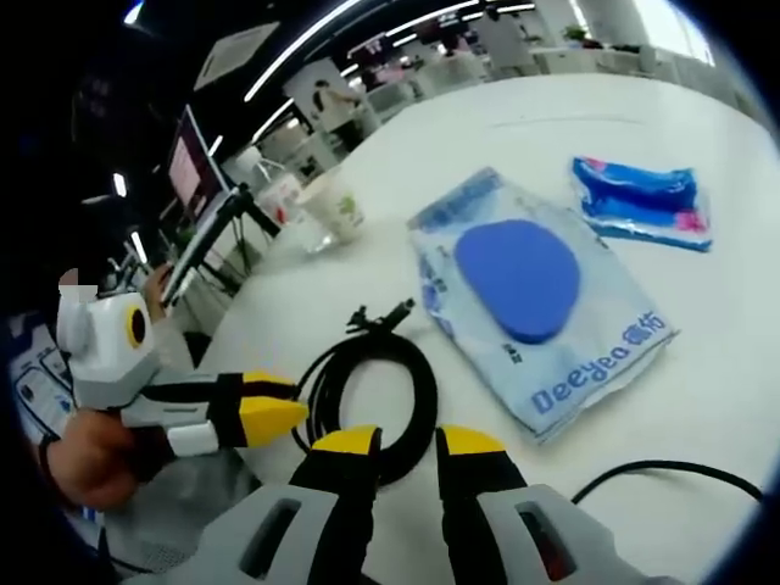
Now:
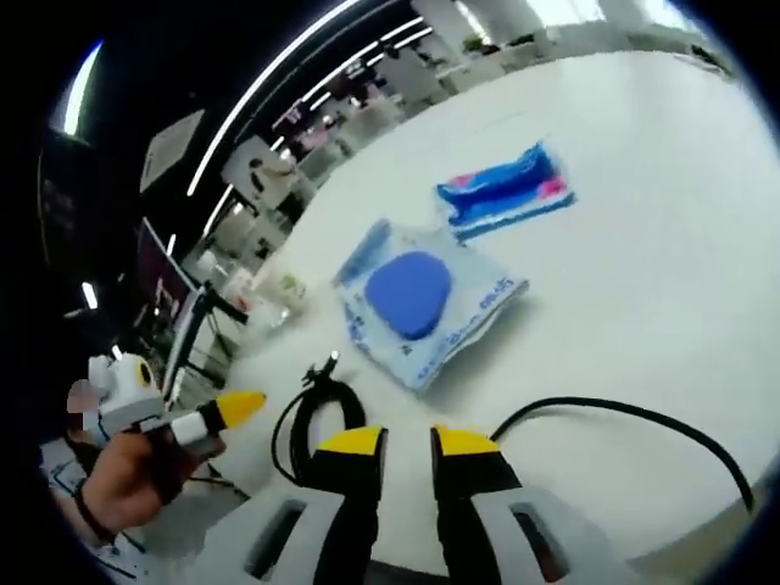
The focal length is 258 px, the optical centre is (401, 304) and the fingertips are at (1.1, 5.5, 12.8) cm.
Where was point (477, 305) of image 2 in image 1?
[618, 333]
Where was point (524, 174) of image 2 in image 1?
[668, 194]
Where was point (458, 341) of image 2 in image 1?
[601, 380]
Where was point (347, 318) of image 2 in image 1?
[423, 274]
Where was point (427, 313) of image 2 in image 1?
[548, 316]
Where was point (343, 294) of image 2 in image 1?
[420, 240]
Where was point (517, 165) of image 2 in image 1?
[663, 180]
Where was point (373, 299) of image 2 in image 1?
[465, 262]
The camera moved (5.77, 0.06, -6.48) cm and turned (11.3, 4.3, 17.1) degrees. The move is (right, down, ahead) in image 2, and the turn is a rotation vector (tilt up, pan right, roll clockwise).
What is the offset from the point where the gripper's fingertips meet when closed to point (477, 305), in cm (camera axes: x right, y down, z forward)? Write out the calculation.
Match in image 1: (618, 333)
Lens distortion: too large to triangulate
Estimated depth ≈ 17.3 cm
Right of the camera = (x − centre x) × depth ÷ focal length = (477 − 401) × 17.3 ÷ 258 = 5.1 cm
Down from the camera = (y − centre y) × depth ÷ focal length = (305 − 304) × 17.3 ÷ 258 = 0.1 cm
Offset = (right, down, depth) − fingertips = (5.1, 0.1, 17.3) − (1.1, 5.5, 12.8) = (4.0, -5.4, 4.5) cm
Between the fingers? no
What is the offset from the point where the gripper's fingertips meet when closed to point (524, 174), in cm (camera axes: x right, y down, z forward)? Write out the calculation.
Match in image 1: (668, 194)
Lens distortion: too large to triangulate
Estimated depth ≈ 20.6 cm
Right of the camera ≈ 11.9 cm
Down from the camera ≈ -12.6 cm
Offset = (right, down, depth) − fingertips = (11.9, -12.6, 20.6) − (1.1, 5.5, 12.8) = (10.8, -18.1, 7.8) cm
Between the fingers? no
